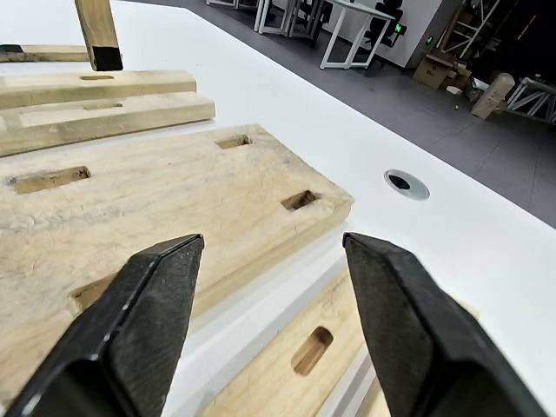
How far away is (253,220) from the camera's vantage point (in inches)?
7.03

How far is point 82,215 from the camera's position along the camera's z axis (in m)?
0.146

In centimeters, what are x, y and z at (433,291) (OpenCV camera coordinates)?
(3.6, 1.5, 6.1)

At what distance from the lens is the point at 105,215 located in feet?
0.493

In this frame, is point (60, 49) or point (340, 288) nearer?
point (340, 288)

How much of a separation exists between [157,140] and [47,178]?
0.080 m

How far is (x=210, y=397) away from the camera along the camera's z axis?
128 mm

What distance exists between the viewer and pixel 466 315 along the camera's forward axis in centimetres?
5.6

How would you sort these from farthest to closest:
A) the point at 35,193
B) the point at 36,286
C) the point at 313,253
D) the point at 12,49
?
the point at 12,49 > the point at 313,253 > the point at 35,193 > the point at 36,286

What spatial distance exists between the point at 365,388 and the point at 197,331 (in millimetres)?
97

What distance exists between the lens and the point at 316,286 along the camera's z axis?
0.183 metres

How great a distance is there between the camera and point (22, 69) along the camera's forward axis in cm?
27.9

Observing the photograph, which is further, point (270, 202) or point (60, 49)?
point (60, 49)

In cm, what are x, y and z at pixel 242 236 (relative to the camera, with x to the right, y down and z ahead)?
(-2.1, 0.8, 16.6)

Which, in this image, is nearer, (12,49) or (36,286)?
(36,286)

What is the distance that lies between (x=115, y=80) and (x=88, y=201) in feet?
0.547

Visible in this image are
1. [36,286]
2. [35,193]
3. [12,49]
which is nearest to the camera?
[36,286]

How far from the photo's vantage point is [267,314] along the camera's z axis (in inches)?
6.34

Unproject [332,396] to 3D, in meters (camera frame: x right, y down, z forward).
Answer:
(0.030, 0.090, 0.139)

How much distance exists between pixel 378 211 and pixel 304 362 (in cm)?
18.6

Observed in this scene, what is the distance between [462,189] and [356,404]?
32.9 cm

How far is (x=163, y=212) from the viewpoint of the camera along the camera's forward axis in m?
0.163

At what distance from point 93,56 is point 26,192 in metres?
0.160
